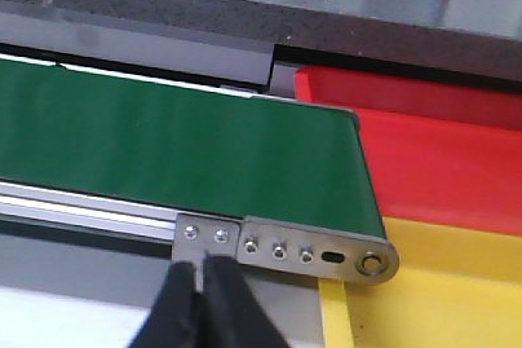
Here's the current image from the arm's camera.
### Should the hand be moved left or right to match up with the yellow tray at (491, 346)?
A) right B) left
A) right

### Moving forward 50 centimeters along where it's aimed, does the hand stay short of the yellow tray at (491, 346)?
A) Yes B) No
B) No

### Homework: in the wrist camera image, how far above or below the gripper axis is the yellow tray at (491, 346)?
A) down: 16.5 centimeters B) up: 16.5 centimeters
A) down: 16.5 centimeters

